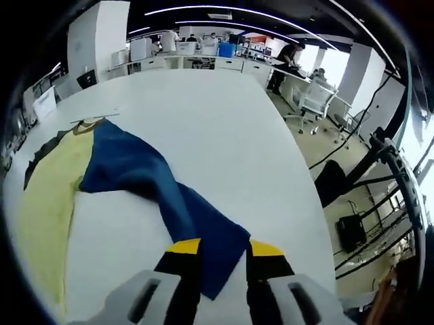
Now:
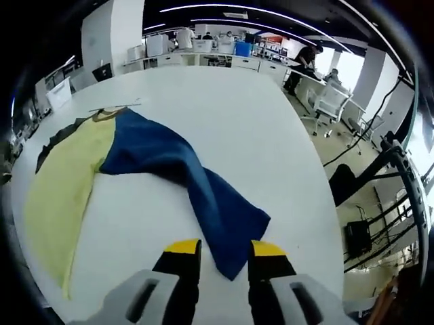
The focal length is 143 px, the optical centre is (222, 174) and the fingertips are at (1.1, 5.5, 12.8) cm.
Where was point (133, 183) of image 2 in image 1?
[111, 201]
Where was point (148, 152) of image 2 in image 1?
[123, 167]
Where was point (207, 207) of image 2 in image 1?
[181, 225]
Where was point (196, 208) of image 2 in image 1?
[170, 226]
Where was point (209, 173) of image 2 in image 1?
[183, 188]
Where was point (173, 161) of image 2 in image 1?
[145, 177]
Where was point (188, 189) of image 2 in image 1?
[160, 208]
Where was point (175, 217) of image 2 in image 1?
[151, 236]
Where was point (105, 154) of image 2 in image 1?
[83, 171]
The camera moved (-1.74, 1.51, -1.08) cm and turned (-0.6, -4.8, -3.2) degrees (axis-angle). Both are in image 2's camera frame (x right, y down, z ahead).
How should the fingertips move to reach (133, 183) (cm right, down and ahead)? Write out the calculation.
In image 1: (111, 201)
Lens distortion: too large to triangulate
Depth ≈ 17.4 cm
Right of the camera ≈ -12.7 cm
Down from the camera ≈ 1.3 cm
From the fingertips = (right, down, depth) − fingertips = (-12.7, 1.3, 17.4) − (1.1, 5.5, 12.8) = (-13.8, -4.2, 4.6) cm
Would closing now pinch that exact spot? no
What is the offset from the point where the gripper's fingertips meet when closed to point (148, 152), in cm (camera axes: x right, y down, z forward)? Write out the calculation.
In image 1: (123, 167)
Lens distortion: too large to triangulate
Depth ≈ 20.1 cm
Right of the camera ≈ -11.6 cm
Down from the camera ≈ -3.6 cm
From the fingertips = (right, down, depth) − fingertips = (-11.6, -3.6, 20.1) − (1.1, 5.5, 12.8) = (-12.7, -9.1, 7.3) cm
Would closing now pinch that exact spot? no
